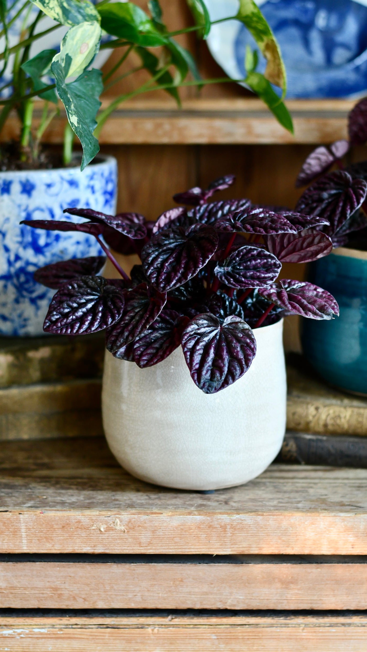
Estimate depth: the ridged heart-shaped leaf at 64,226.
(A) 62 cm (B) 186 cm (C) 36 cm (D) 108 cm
A
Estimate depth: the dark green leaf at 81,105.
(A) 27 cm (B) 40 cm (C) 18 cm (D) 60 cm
D
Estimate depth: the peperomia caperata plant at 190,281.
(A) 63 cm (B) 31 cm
A
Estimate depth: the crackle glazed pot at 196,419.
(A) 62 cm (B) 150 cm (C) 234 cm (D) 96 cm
A
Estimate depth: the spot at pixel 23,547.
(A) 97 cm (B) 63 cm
B
